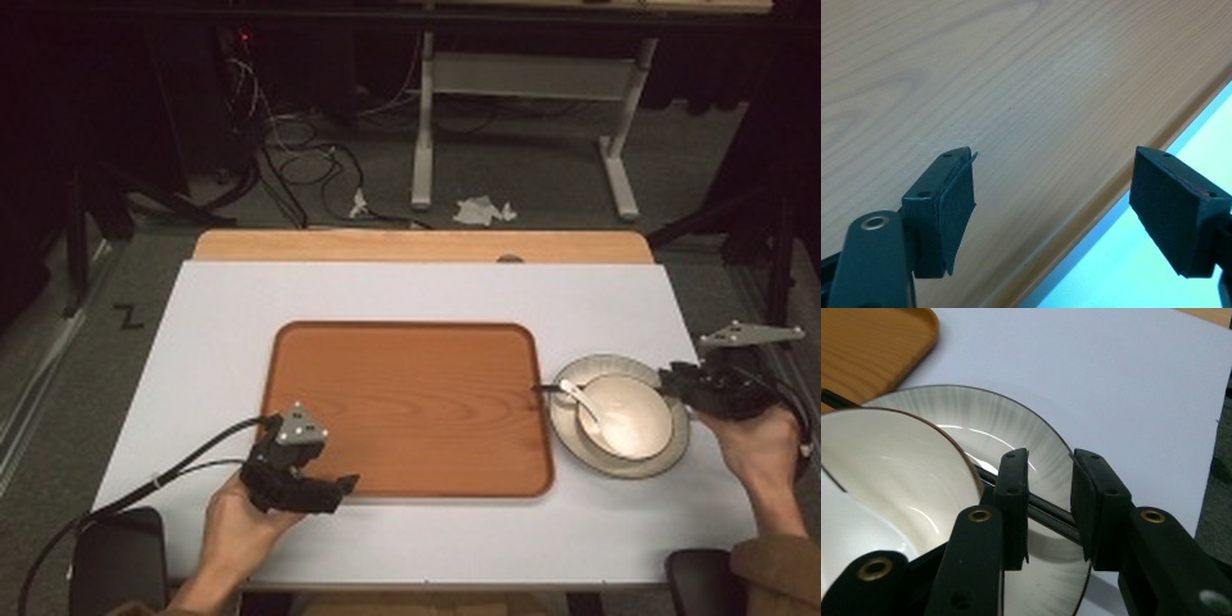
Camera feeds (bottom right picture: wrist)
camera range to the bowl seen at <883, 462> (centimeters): 14.7
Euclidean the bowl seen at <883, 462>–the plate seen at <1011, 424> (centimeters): 8.1
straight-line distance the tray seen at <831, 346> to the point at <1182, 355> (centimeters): 30.6
